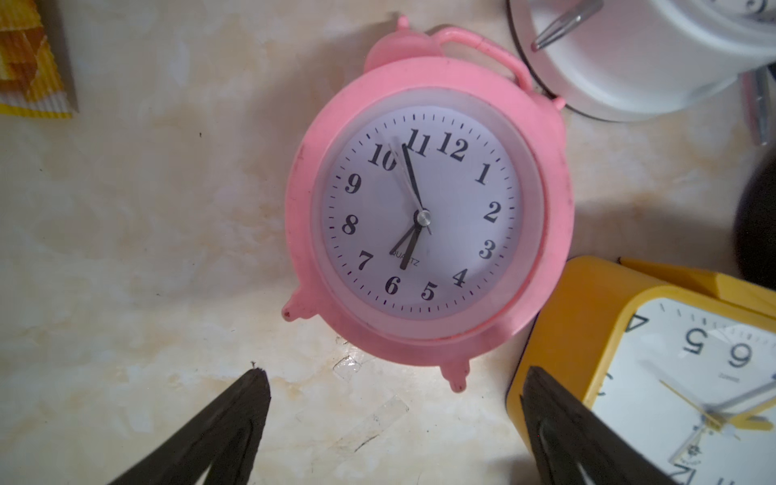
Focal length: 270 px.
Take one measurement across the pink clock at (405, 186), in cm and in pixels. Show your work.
True size ≈ 10.4 cm
Opposite edges: (301, 143), (566, 255)
Size in pixels = sqrt((566 - 301)^2 + (255 - 143)^2) = 288 px
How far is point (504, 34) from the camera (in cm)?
12.2
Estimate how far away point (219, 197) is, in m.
0.13
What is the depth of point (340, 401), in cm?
14.6
